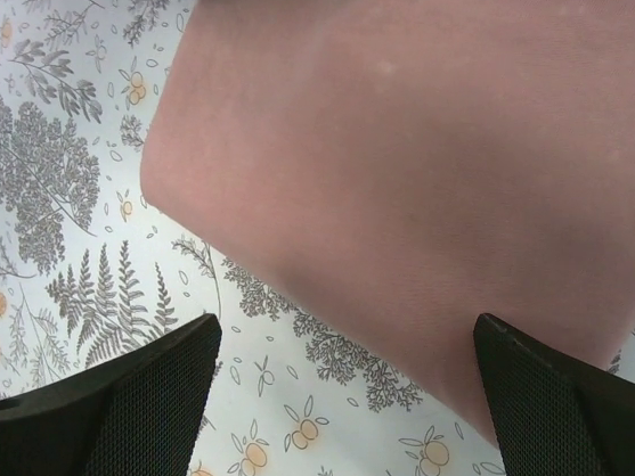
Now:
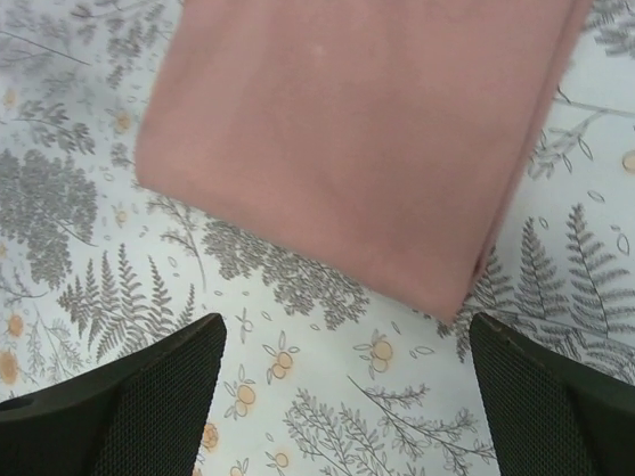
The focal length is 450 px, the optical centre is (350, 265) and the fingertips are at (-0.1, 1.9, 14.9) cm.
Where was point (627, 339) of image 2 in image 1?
out of view
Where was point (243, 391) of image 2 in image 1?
[253, 450]
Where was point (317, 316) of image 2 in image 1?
[358, 389]
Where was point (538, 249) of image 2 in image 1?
out of view
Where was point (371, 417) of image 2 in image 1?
out of view
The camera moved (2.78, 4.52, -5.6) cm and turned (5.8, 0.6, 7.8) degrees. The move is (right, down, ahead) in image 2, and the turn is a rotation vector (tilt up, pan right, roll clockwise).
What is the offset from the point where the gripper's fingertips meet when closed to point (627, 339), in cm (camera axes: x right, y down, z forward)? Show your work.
Same point in image 1: out of view, so can't triangulate
Depth by eye ≈ 18.1 cm
Right of the camera ≈ 11.3 cm
Down from the camera ≈ 3.0 cm
From the fingertips = (right, down, depth) - fingertips = (11.3, 3.0, 18.1) - (-0.1, 1.9, 14.9) = (11.4, 1.1, 3.2) cm
If I closed now, would that point be between the fingertips? no
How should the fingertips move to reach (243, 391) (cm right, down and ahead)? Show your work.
Same point in image 1: (253, 450)
Lens distortion: small
Without the rotation = (253, 450) rotated by (-5.8, -0.6, -7.8) degrees = (274, 519)
Shift in y = 519 - 391 = 128 px
Pixels from centre = 519 - 265 = 254 px
Depth = (focal length × move down - pixels from centre × move ahead) / shift = (450 × 4.52 - 254 × (-5.6)) / 128 = (2034 - (-1422.4)) / 128 = 3456.4 / 128 = 27.0 cm
Right of the camera = (x - centre x) × depth / focal length = (243 - 350) × 27.0 / 450 = -6.4 cm
Down from the camera = (y - centre y) × depth / focal length = (391 - 265) × 27.0 / 450 = 7.6 cm
From the fingertips = (right, down, depth) - fingertips = (-6.4, 7.6, 27.0) - (-0.1, 1.9, 14.9) = (-6.3, 5.7, 12.1) cm
If I closed now, would that point be between the fingertips? no
